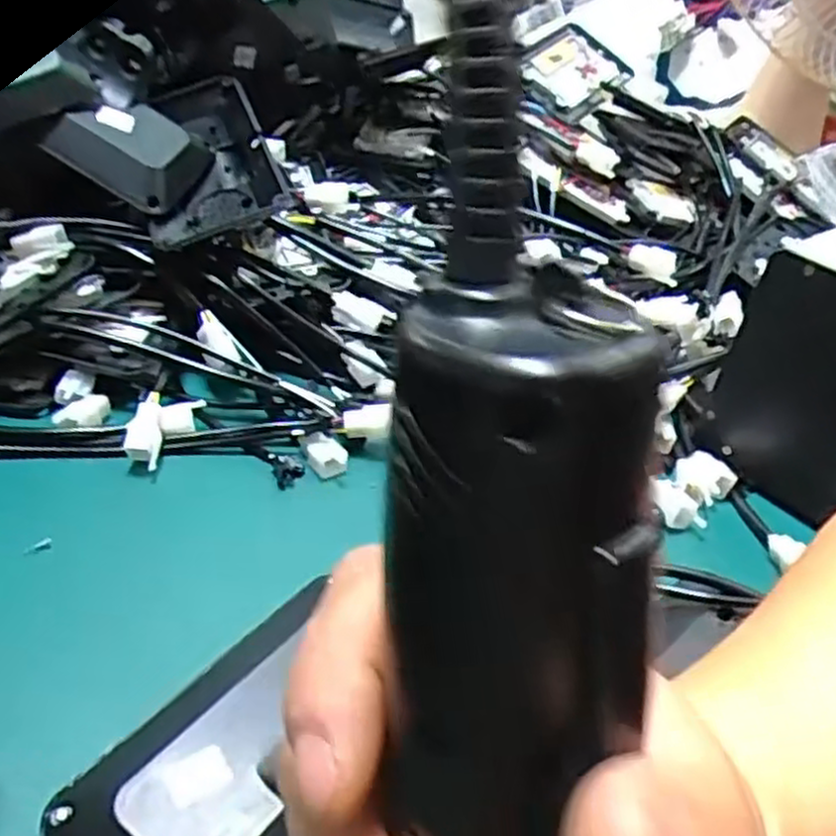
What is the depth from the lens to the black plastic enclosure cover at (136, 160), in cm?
50.7
